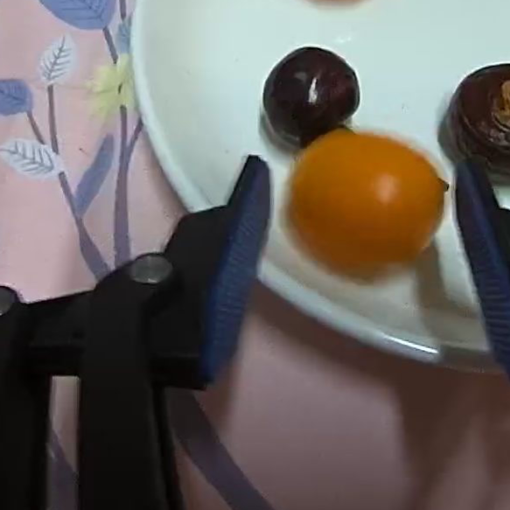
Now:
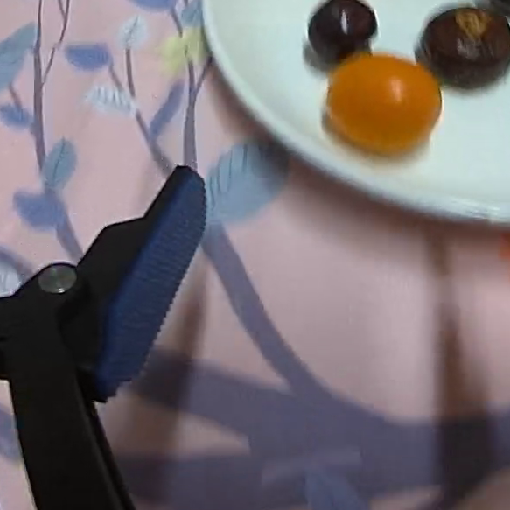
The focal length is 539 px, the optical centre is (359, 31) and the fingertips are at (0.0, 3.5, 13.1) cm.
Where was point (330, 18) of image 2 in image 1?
[293, 84]
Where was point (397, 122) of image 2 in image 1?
[383, 232]
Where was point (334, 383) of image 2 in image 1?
out of view
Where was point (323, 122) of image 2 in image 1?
[284, 213]
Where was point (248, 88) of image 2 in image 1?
[182, 159]
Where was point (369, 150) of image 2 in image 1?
[347, 257]
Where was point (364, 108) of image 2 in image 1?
[338, 213]
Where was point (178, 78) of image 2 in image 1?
[109, 127]
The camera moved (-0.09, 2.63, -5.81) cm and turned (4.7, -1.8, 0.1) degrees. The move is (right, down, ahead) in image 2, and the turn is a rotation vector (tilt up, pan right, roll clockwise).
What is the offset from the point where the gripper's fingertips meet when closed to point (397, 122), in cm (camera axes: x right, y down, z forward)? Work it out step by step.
Same point in image 1: (383, 232)
Lens distortion: small
Corrected for the turn = (383, 232) rotated by (-4.7, 1.8, -0.1) degrees = (402, 284)
Shift in y = 284 − 122 = 162 px
Pixels from centre = 284 − 31 = 253 px
Depth = (focal length × move down − pixels from centre × move ahead) / shift = (539 × 2.63 − 253 × (-5.81)) / 162 = (1417.57 − (-1469.93)) / 162 = 2887.5 / 162 = 17.8 cm
Right of the camera = (x − centre x) × depth / focal length = (397 − 359) × 17.8 / 539 = 1.3 cm
Down from the camera = (y − centre y) × depth / focal length = (122 − 31) × 17.8 / 539 = 3.0 cm
From the fingertips = (right, down, depth) − fingertips = (1.3, 3.0, 17.8) − (0.0, 3.5, 13.1) = (1.3, -0.5, 4.7) cm
Between the fingers? no
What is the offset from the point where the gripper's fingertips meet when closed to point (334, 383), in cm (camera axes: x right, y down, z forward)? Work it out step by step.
Same point in image 1: out of view, so can't triangulate
Depth ≈ 13.9 cm
Right of the camera ≈ -0.7 cm
Down from the camera ≈ 10.8 cm
From the fingertips = (right, down, depth) − fingertips = (-0.7, 10.8, 13.9) − (0.0, 3.5, 13.1) = (-0.7, 7.3, 0.8) cm
Between the fingers? no
